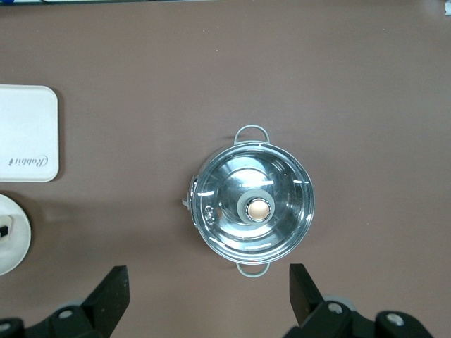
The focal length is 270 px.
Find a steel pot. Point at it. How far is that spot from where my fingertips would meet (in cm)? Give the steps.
Where the fingertips would meet: at (209, 269), depth ≈ 16.4 cm
Steel pot: at (253, 206), depth ≈ 48.6 cm
Forward = object depth - fingertip depth = 48.6 - 16.4 = 32.2 cm
Right of the fingertips ≈ 5.7 cm
Down from the fingertips ≈ 0.5 cm
Straight-line distance = √(forward² + right² + down²) = √(32.2² + 5.7² + 0.5²) = 32.7 cm
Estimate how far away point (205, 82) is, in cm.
64.5
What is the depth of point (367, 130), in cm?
67.2
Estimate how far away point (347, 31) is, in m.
0.657
